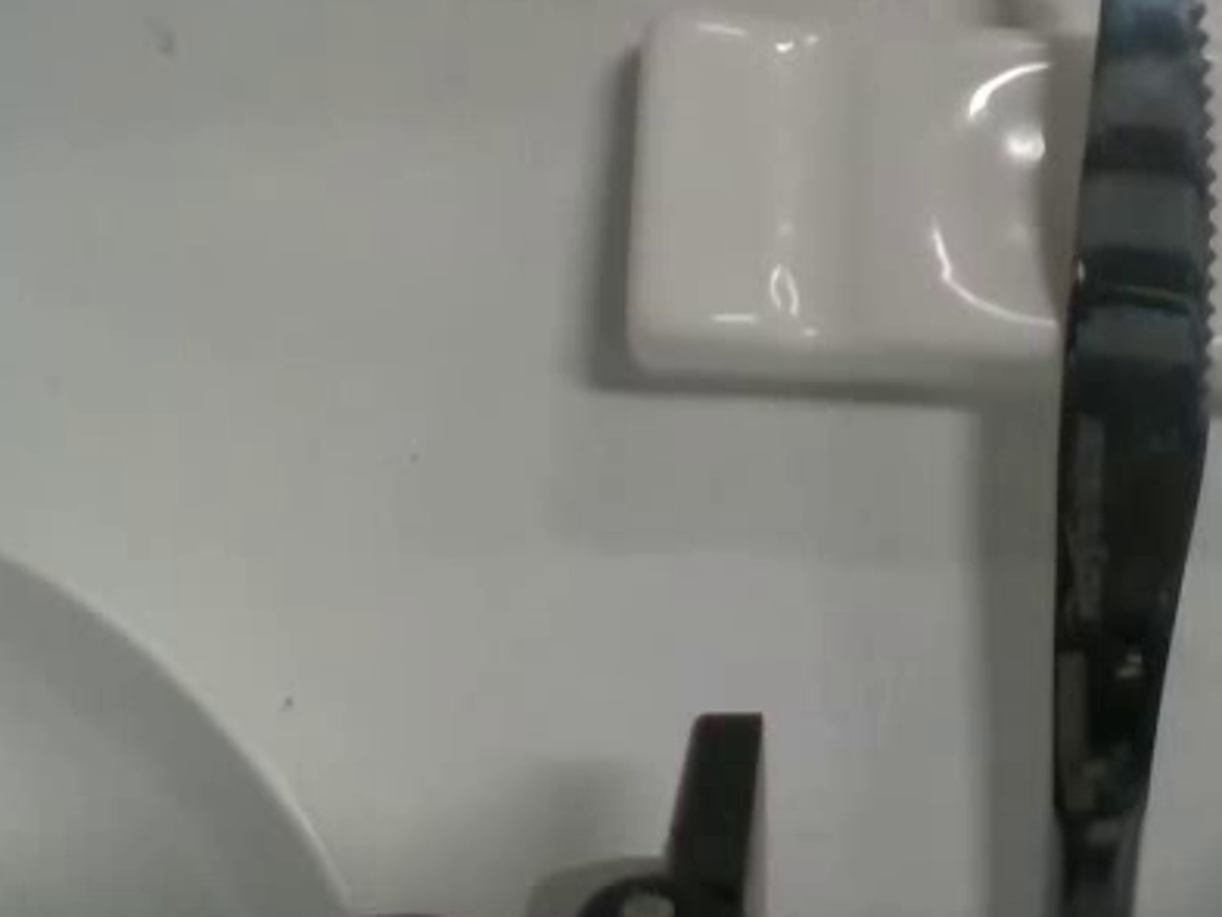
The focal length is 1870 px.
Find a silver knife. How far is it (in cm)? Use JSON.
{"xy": [1139, 309], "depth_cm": 22.3}
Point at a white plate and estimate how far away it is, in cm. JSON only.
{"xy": [73, 884], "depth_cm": 22.1}
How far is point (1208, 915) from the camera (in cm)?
23.8
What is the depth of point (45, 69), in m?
0.23
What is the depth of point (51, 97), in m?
0.23
